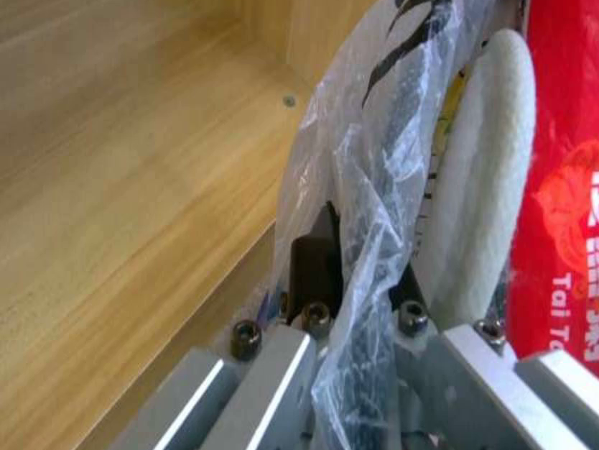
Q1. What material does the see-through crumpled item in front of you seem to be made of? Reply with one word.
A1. Plastic

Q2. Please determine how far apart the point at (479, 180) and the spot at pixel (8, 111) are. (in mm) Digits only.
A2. 388

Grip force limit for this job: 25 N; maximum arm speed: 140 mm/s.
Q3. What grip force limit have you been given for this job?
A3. 25 N

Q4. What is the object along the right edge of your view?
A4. It is a red package with white printing on it.

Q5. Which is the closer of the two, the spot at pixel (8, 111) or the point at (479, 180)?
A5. point at (479, 180)

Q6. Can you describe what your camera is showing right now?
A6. My grey metal gripper is at the bottom of the view, with crumpled clear plastic between its fingers. To the right are a pale, fuzzy rounded item and a red package with white lettering. A light wood-grain surface fills the left side.

